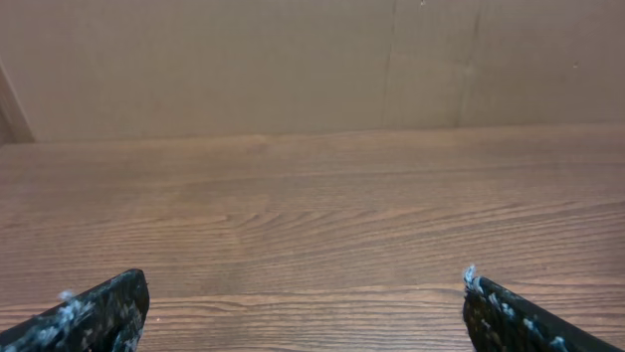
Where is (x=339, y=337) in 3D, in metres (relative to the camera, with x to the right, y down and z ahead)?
(0.022, 0.131, 0.262)

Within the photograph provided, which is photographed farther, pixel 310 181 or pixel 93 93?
pixel 93 93

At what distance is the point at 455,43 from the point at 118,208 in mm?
590

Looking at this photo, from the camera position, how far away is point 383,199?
1.402ft

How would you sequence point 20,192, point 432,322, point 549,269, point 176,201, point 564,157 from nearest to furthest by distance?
point 432,322 → point 549,269 → point 176,201 → point 20,192 → point 564,157

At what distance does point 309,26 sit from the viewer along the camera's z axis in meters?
0.538

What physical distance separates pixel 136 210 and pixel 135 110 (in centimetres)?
26.8

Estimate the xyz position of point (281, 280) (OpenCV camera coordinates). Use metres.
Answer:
(-0.031, 0.102, 0.314)

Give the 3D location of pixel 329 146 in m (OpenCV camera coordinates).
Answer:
(0.030, -0.051, 0.569)

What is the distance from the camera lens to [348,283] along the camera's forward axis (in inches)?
12.14

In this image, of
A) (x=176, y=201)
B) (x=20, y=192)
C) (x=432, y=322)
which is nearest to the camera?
(x=432, y=322)

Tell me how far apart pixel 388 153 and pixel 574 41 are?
38.8 cm

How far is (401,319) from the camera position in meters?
0.275

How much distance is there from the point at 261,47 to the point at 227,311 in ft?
1.422

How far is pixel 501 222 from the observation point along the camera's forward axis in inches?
14.95

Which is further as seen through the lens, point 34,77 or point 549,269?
point 34,77

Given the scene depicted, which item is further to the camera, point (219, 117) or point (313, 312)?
point (219, 117)

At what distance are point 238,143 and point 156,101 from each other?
17.2 centimetres

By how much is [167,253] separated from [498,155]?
1.654ft

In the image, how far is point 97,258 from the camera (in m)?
0.348

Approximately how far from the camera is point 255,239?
367 millimetres

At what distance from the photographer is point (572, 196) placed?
1.374 feet

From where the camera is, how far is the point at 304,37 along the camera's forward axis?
0.546 metres
